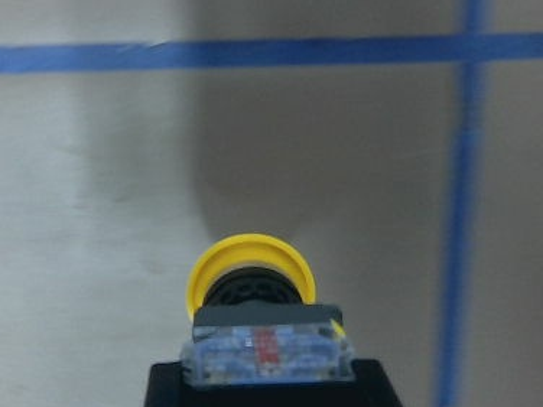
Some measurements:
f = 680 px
Seen from the camera, the surface at (448, 168) lies at a depth of 255 mm.
Measured from the camera, the closer of the surface at (171, 137) and the surface at (211, 361) is the surface at (211, 361).
The distance between the lens and the surface at (354, 49) is 239 mm.
